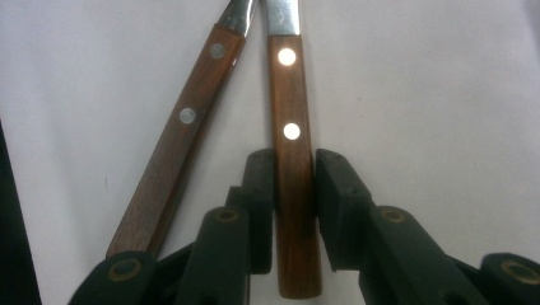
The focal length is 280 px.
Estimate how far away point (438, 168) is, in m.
0.111
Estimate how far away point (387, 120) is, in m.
0.112
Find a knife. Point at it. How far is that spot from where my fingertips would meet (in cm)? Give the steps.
Where the fingertips would meet: at (291, 169), depth ≈ 11.2 cm
Knife: at (139, 235), depth ≈ 10.1 cm
Ahead = object depth - fingertip depth = 10.1 - 11.2 = -1.1 cm
Right of the fingertips ≈ -5.6 cm
Down from the fingertips ≈ 2.4 cm
Distance = √(ahead² + right² + down²) = √((-1.1)² + (-5.6)² + 2.4²) = 6.2 cm
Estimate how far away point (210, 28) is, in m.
0.113
